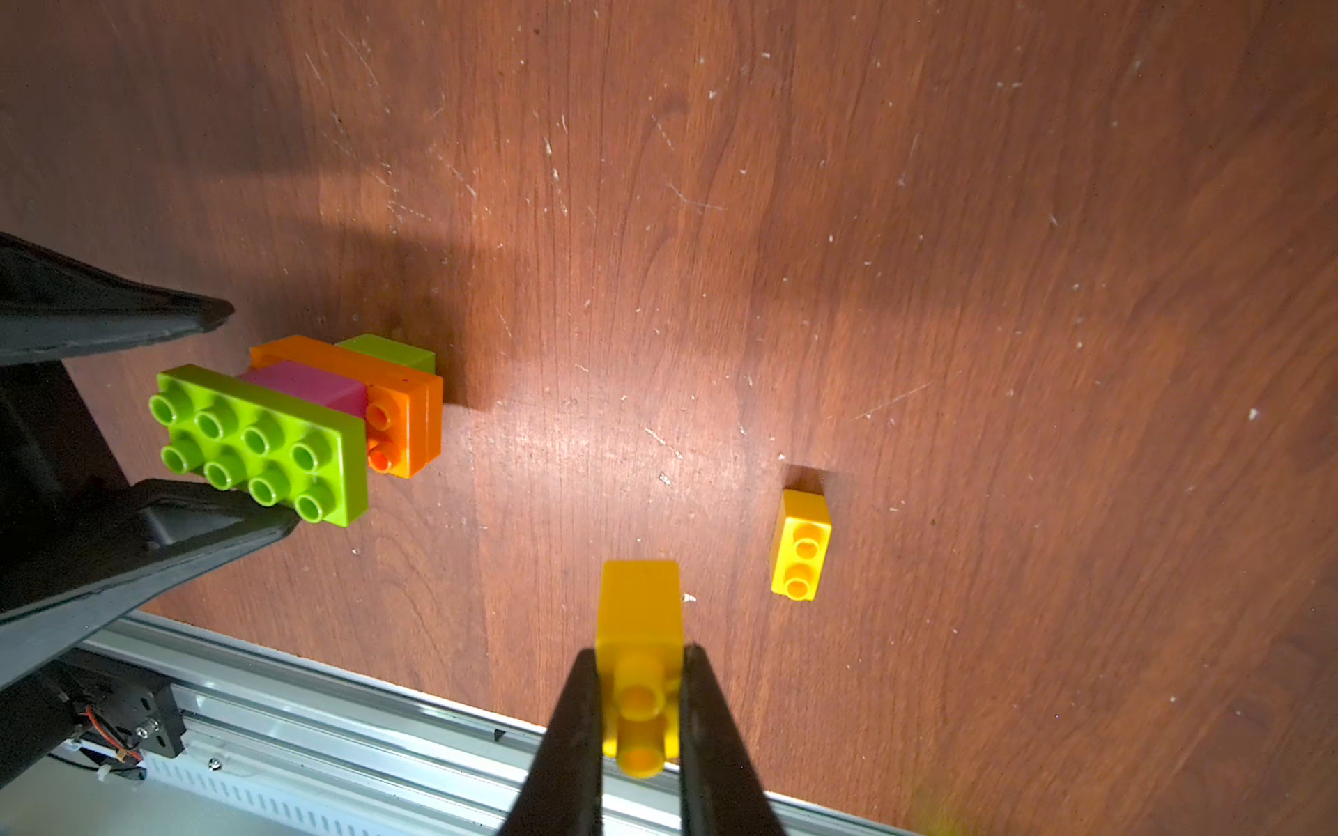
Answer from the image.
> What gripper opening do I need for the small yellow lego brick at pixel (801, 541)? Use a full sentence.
Edge to edge, the small yellow lego brick at pixel (801, 541) spans 1.7 cm.
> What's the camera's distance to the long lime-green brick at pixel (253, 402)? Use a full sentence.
Relative to the camera, the long lime-green brick at pixel (253, 402) sits at a depth of 13.7 cm.
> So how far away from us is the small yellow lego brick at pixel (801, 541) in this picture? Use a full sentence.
The distance from the camera to the small yellow lego brick at pixel (801, 541) is 16.0 cm.
